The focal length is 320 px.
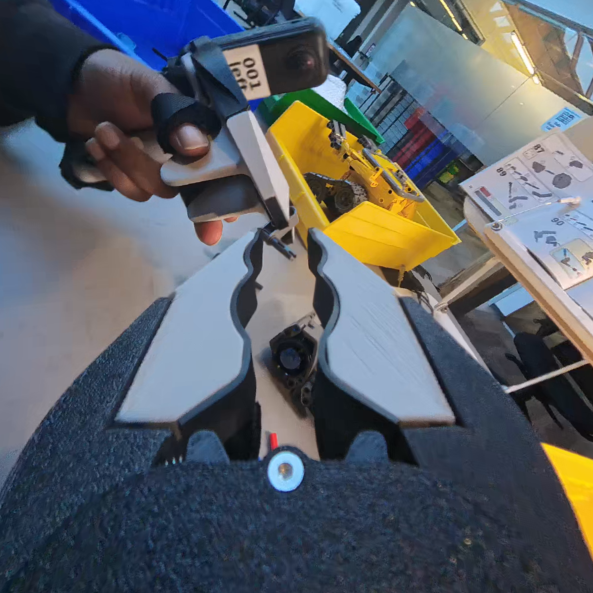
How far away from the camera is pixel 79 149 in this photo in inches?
7.78

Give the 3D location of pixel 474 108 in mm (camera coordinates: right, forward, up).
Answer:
(2311, 4007, 2477)

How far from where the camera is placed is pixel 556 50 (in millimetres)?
3575

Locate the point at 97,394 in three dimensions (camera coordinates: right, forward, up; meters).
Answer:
(-0.042, 0.069, -0.020)

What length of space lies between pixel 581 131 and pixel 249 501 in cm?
56.5

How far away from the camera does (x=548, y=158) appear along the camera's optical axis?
0.400 metres

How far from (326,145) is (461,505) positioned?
0.533 m

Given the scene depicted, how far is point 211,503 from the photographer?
2.01 inches

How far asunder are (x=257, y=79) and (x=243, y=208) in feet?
0.401

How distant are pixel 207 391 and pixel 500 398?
6.1 cm

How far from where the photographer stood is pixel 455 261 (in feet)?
11.644

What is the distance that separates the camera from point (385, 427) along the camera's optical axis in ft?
0.219

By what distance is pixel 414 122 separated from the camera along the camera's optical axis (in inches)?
186.94

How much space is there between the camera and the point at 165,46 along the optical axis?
509mm

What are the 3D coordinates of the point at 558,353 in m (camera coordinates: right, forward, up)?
(1.562, 2.018, -0.324)

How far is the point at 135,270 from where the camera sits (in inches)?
9.28
